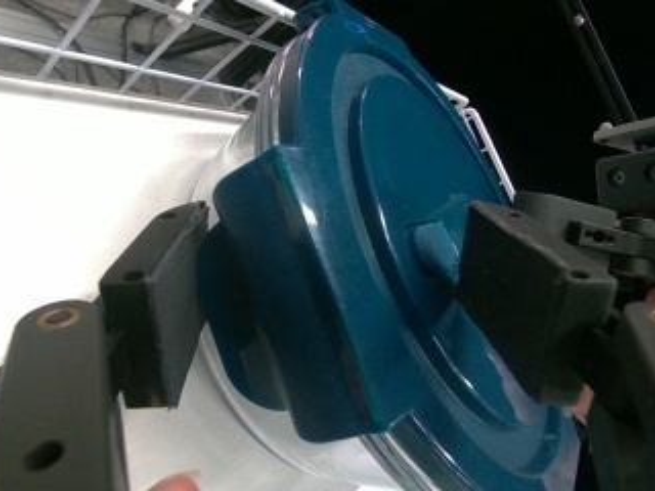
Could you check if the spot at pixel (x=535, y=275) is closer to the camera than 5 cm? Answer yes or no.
No.
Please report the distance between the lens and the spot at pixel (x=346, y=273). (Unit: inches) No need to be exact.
3
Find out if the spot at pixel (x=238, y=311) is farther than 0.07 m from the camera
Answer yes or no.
Yes.
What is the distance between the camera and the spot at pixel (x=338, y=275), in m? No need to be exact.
0.08
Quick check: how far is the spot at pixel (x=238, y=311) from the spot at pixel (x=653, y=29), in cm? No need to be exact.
127
